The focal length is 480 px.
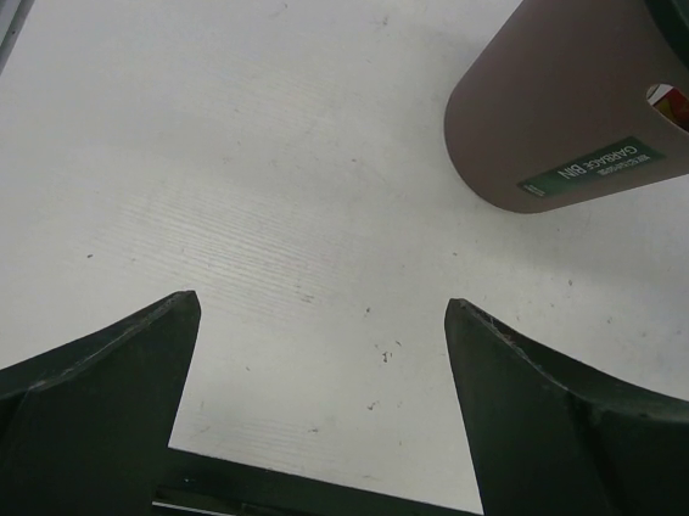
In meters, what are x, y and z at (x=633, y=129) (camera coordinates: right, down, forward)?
(0.166, -0.074, 0.274)

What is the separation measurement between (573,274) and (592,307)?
0.119ft

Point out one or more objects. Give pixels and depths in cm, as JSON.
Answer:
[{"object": "bin", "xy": [558, 100], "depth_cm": 30.1}]

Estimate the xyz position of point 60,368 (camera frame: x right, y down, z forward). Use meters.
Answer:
(-0.051, 0.020, 0.085)

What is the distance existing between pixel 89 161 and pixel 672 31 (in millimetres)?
388

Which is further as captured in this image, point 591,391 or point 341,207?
point 341,207

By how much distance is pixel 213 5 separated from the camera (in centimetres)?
41.8

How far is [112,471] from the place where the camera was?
95 mm

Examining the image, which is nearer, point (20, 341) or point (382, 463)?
point (20, 341)

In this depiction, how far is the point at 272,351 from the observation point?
0.388 meters

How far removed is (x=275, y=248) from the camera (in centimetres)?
40.0

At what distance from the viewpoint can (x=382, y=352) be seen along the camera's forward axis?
41.0 centimetres

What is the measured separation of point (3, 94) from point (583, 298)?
53.7 centimetres

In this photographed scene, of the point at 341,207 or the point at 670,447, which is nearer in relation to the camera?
the point at 670,447

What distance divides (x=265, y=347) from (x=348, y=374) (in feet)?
0.238

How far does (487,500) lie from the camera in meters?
0.109

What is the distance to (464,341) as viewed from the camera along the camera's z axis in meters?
0.129

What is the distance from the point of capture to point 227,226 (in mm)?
394
